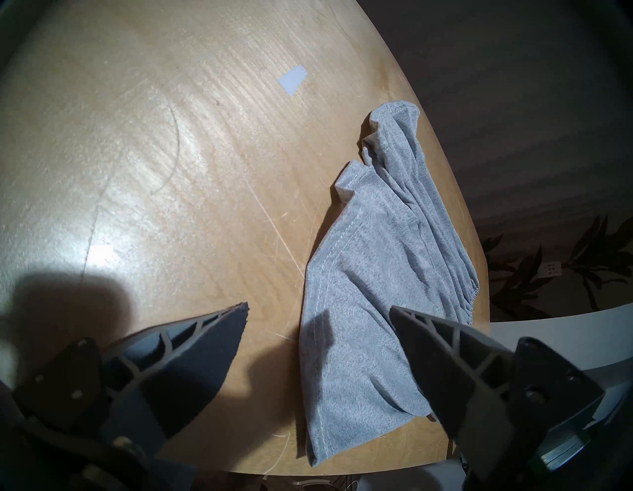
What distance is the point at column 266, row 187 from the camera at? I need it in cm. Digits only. 13.9
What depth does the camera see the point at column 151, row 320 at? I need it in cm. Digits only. 8.5
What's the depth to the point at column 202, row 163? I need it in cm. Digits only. 11.2
